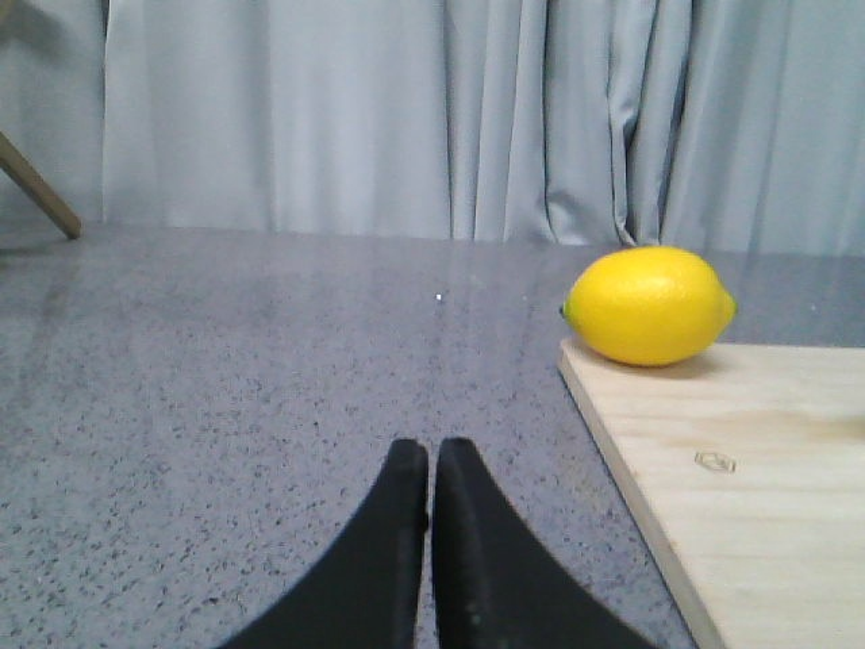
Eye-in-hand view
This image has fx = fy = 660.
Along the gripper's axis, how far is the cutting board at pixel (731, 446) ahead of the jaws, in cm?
16.5cm or so.
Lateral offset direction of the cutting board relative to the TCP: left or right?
Right for the cutting board.
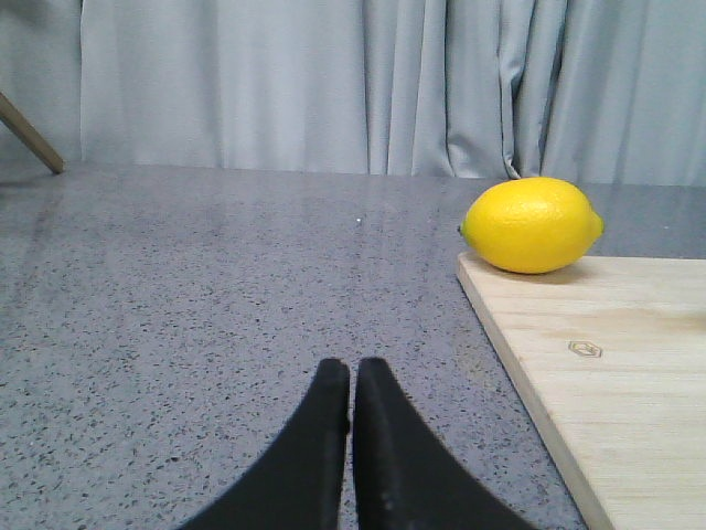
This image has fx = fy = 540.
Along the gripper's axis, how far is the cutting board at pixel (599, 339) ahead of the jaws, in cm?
16.8cm or so.
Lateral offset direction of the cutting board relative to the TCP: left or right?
Right for the cutting board.
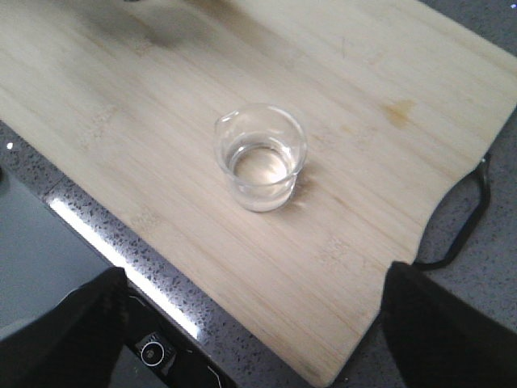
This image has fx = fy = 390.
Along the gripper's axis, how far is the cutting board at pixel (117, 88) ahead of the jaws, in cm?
19.5cm or so.
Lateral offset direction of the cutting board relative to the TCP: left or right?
Left for the cutting board.
